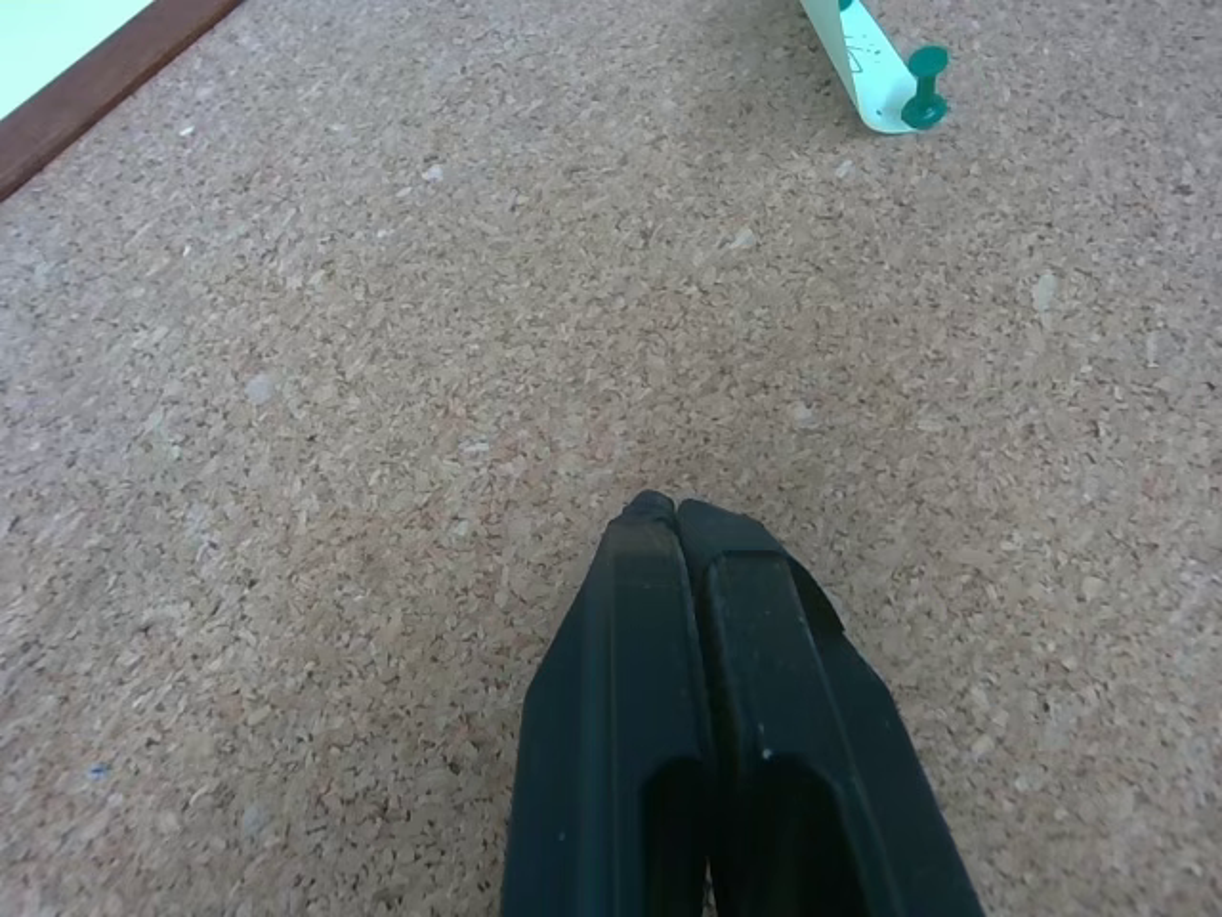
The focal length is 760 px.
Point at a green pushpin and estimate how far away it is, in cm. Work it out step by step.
Position in the image: (923, 83)
Opposite edges: (925, 46), (925, 128)
Size in the image = 128 - 46 = 82 px
Actual size ≈ 1.4 cm
Distance from the camera = focal length · actual size / size in the image = 760 · 1.4 / 82 = 13.0 cm
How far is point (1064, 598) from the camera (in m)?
0.098
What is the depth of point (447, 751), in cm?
9.5
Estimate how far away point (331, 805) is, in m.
0.093
